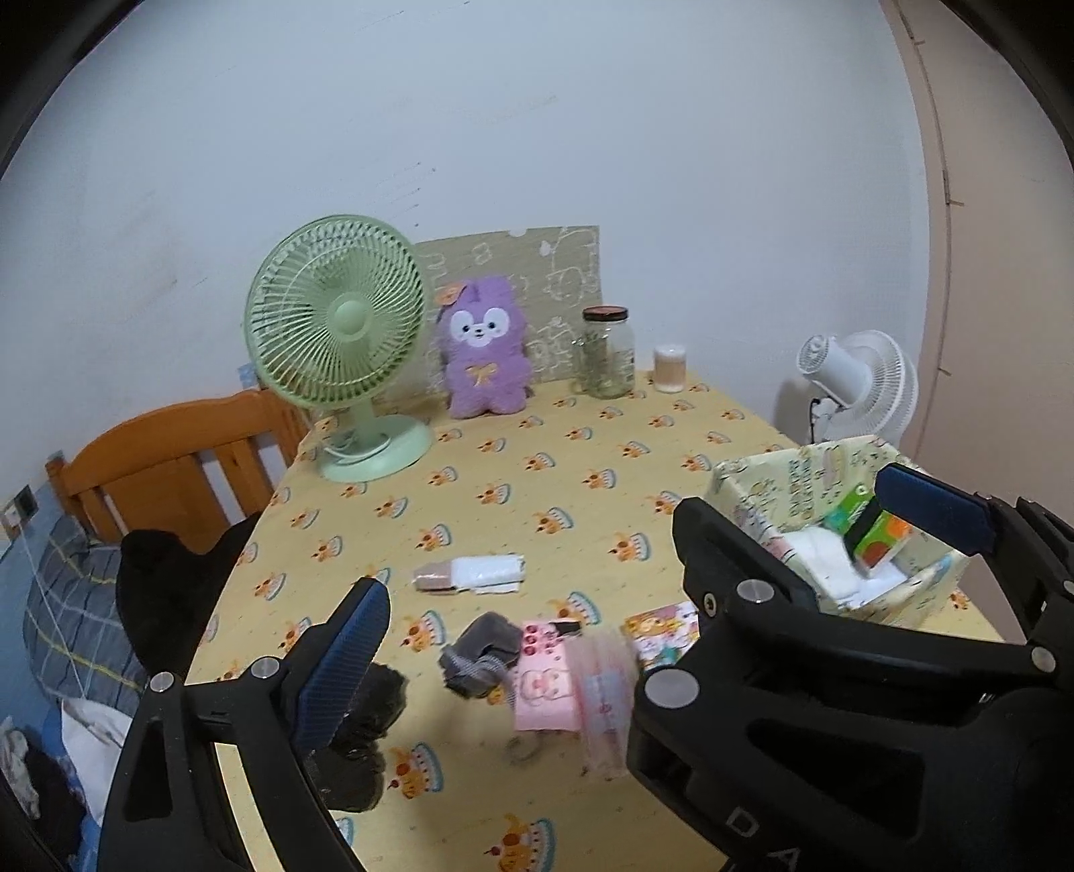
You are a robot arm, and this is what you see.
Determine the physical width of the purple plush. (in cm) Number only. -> 12.2
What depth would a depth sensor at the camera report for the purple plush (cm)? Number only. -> 59.0
